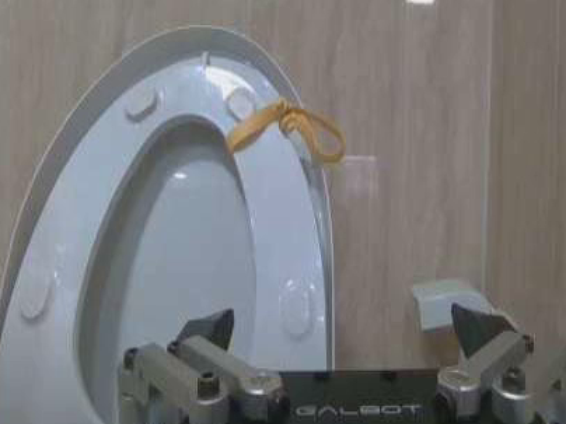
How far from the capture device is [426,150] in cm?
82.5

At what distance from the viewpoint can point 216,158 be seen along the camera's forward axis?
0.619 metres

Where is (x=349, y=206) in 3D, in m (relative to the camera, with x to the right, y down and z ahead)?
(0.125, -0.009, 0.838)

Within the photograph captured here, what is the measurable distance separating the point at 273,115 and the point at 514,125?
411 millimetres

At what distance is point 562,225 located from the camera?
1.784 ft

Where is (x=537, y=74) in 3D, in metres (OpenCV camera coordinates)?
(0.377, -0.153, 0.631)

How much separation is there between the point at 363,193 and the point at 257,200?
33.5 centimetres

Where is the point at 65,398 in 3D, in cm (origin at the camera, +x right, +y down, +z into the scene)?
(-23.9, 15.3, 53.0)

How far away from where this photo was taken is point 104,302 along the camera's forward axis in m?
0.584

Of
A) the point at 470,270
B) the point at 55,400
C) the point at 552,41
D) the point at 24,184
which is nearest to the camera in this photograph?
the point at 55,400

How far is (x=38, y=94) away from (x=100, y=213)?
0.431 m

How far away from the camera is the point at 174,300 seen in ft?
1.976

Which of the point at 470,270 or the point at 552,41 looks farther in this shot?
the point at 470,270

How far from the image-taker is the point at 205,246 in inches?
23.89

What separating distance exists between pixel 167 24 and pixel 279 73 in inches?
14.51

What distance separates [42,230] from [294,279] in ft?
1.027

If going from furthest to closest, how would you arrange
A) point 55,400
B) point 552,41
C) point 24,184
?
1. point 24,184
2. point 552,41
3. point 55,400

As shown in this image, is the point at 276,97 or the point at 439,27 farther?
the point at 439,27

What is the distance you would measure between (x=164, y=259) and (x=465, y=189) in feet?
1.764

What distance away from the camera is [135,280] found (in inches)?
23.85

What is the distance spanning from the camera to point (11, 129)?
35.21 inches

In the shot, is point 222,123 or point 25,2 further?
point 25,2

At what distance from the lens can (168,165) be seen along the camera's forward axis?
620 millimetres
